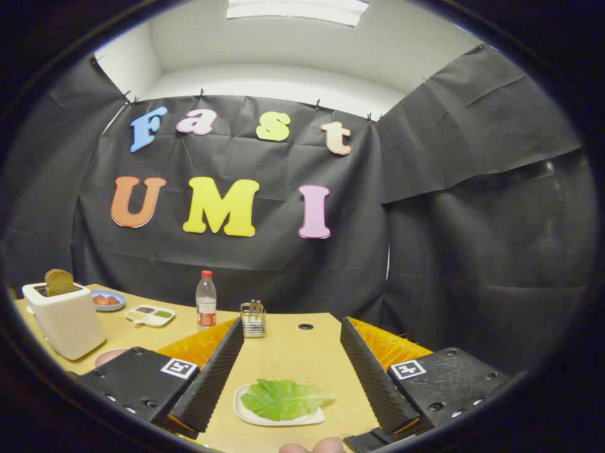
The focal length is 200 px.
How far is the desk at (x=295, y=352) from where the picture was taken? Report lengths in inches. about 17.5 inches
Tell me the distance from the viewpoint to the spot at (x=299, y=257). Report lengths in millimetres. about 1012 millimetres
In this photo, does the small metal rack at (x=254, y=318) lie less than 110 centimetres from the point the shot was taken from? yes
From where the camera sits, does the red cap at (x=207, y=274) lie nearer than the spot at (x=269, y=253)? yes
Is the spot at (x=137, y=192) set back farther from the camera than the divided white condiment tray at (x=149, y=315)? yes
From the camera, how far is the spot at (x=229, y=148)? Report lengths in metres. about 0.979 metres
